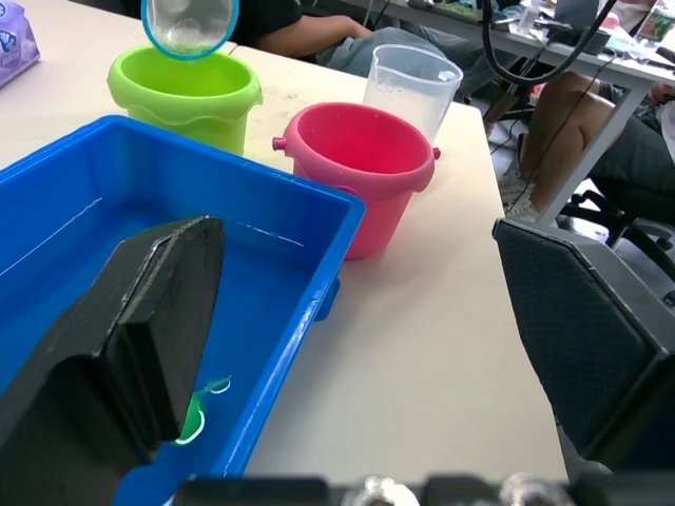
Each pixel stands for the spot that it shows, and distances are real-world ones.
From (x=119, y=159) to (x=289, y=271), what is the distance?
14.6 centimetres

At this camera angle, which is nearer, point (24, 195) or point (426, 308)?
point (24, 195)

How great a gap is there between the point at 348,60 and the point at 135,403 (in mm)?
885

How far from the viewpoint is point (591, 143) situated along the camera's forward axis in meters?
1.127

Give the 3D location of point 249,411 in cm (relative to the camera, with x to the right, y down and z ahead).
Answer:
(-3.3, 6.2, 15.8)

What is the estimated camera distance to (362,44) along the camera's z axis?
836 mm

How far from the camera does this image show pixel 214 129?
317 mm

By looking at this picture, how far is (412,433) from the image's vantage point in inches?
9.40

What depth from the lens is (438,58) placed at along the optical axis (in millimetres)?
428

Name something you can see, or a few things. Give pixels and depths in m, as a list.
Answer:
- dark chair [591, 316]: 0.066 m

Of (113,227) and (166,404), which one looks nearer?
(166,404)

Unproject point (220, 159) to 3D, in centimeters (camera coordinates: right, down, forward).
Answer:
(-7.6, -6.1, 27.7)

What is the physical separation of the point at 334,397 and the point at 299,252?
105 millimetres

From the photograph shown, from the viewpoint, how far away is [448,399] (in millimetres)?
261

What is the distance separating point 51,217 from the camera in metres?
0.260

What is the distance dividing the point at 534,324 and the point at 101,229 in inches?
11.98

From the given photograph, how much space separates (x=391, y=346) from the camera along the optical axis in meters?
0.284

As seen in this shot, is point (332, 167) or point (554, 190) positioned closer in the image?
point (332, 167)
